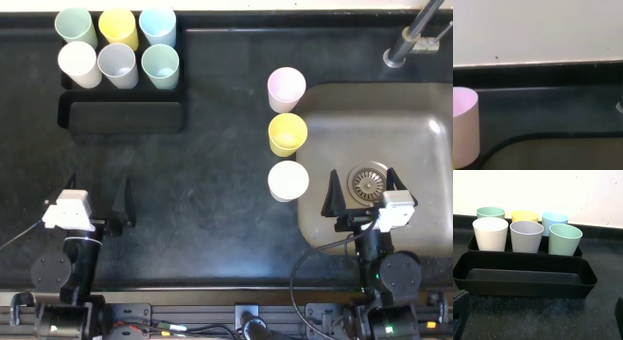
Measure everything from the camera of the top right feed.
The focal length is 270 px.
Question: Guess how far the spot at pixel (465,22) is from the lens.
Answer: About 45.8 centimeters.

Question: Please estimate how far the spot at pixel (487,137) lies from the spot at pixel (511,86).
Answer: About 14.1 centimeters.

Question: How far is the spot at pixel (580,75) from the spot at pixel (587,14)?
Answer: About 10.4 centimeters.

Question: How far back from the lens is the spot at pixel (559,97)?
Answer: About 45.7 centimeters.

